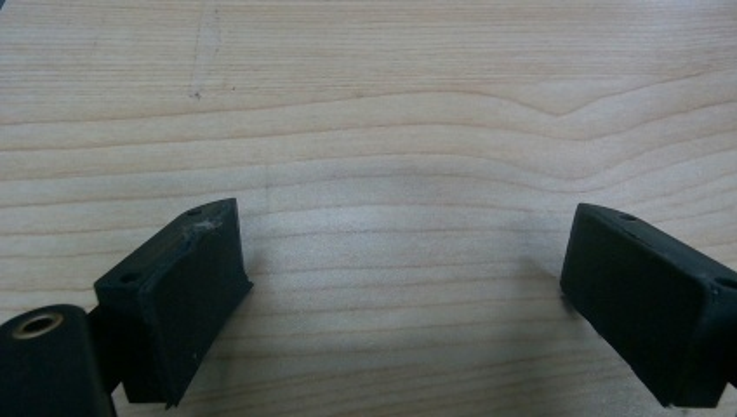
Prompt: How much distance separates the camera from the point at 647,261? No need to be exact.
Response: 6 centimeters

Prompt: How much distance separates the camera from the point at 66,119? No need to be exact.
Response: 12 centimeters

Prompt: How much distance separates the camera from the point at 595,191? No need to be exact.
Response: 11 centimeters

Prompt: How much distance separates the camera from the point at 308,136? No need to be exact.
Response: 12 centimeters

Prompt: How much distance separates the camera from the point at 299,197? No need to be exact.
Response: 11 centimeters

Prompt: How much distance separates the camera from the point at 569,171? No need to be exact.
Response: 12 centimeters

